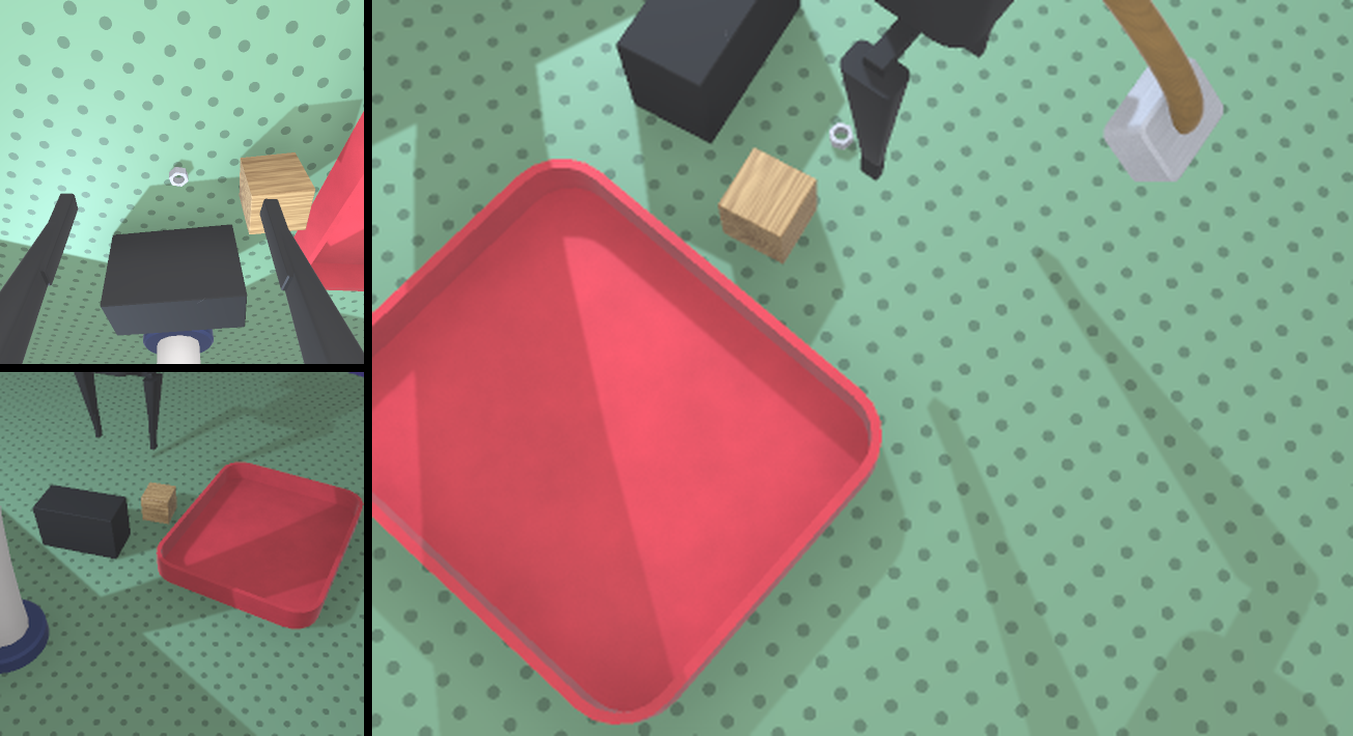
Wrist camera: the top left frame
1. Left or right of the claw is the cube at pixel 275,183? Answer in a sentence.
Horizontally, the cube at pixel 275,183 is offset from the gripper to the right.
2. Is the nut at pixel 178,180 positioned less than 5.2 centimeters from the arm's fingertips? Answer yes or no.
No
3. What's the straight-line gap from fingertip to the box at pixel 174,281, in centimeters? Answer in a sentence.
Measured from the fingertips, the box at pixel 174,281 is 11.4 centimeters away.
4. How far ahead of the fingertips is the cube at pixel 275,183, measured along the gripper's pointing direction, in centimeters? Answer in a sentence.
For the fingertips to be even with the cube at pixel 275,183, the arm must advance 4.6 centimeters.
